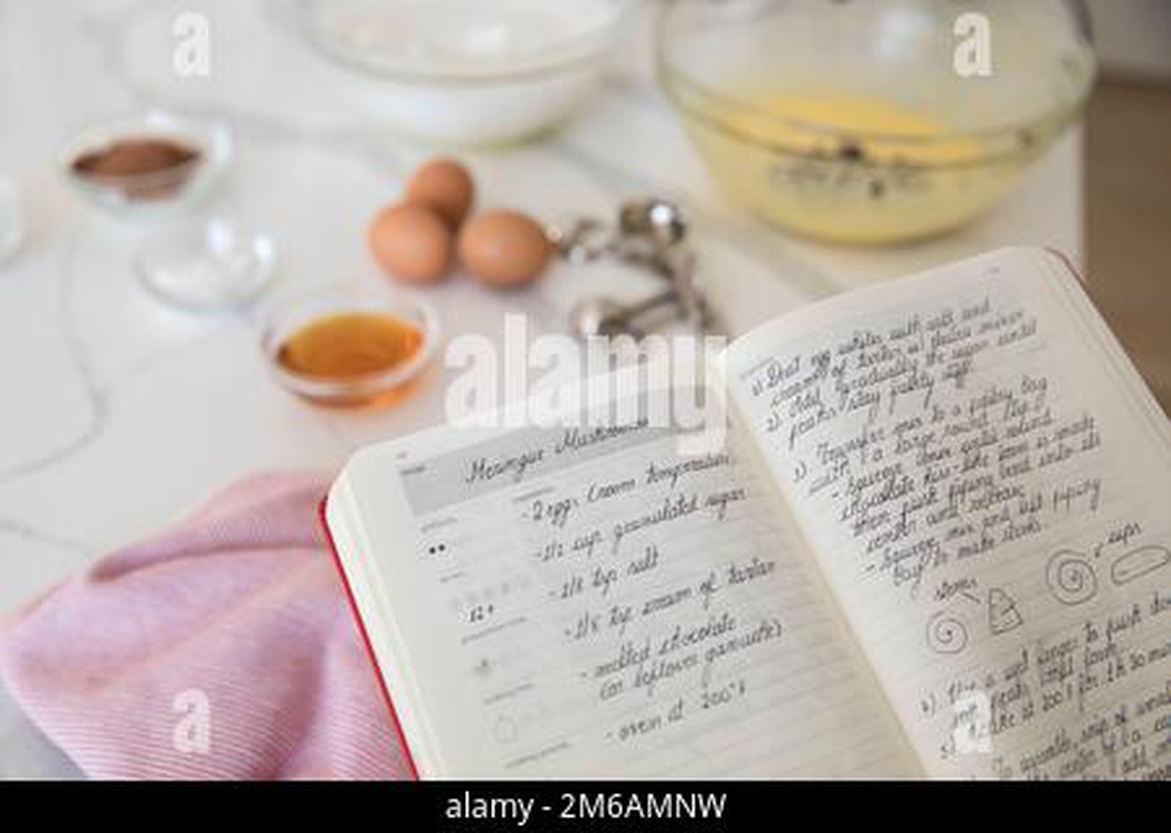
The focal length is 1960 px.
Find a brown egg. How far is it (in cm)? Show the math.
Location: (503, 248)
Edge pixels: (459, 238), (547, 259)
Size in pixels = √((547 - 459)² + (259 - 238)²) = 90 px
Actual size ≈ 4.2 cm
Distance = focal length · actual size / size in pixels = 1960 · 4.2 / 90 = 91.5 cm
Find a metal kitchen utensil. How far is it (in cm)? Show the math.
Location: (638, 248)
Edge pixels: (552, 225), (711, 316)
Size in pixels = √((711 - 552)² + (316 - 225)²) = 183 px
Actual size ≈ 8.7 cm
Distance = focal length · actual size / size in pixels = 1960 · 8.7 / 183 = 93.2 cm
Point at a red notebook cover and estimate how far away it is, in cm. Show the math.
Location: (365, 641)
Edge pixels: (318, 506), (417, 779)
Size in pixels = √((417 - 318)² + (779 - 506)²) = 290 px
Actual size ≈ 9.7 cm
Distance = focal length · actual size / size in pixels = 1960 · 9.7 / 290 = 65.6 cm
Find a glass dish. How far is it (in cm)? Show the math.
Location: (342, 305)
Edge pixels: (261, 344), (438, 344)
Size in pixels = 438 - 261 = 177 px
Actual size ≈ 7.9 cm
Distance = focal length · actual size / size in pixels = 1960 · 7.9 / 177 = 87.5 cm
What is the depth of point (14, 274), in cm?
92.8
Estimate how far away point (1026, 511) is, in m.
0.672
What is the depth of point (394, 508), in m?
0.655
